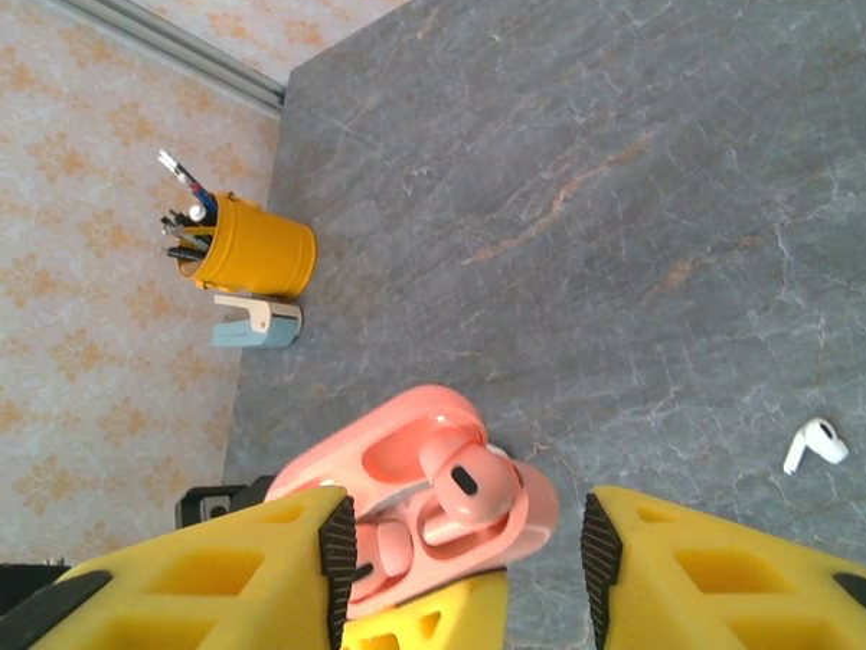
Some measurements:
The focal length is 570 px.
- What's the approach distance from the fingertips to the white earbud at pixel (817, 434)?
- About 15.3 cm, forward only.
- How far must the arm move sideways so the gripper is aligned with the white earbud at pixel (817, 434)?
- That's 17.5 cm to the right.
- What's the remaining forward stroke to the coral earbud at pixel (476, 483)?
- 1.6 cm from the fingertips.
